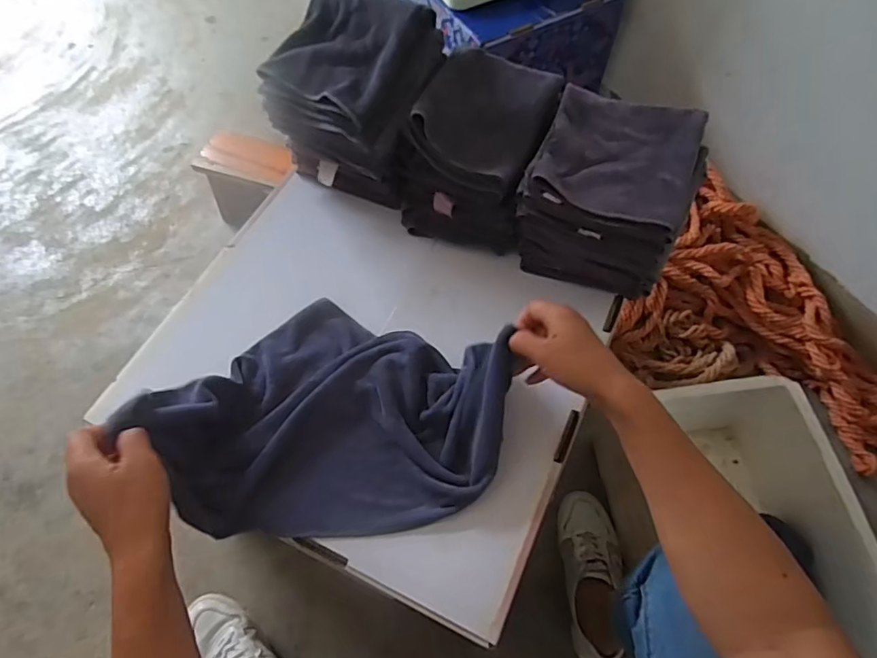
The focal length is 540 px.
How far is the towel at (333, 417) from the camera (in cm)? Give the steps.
Endpoints: (103, 427), (503, 419)
Physical span ~ 40.3 cm
Span in the image = sqrt((503 - 103)**2 + (427 - 419)**2) = 400 px
Distance from the camera = focal length * physical span / span in the image = 540 * 40.3 / 400 = 54.4 cm
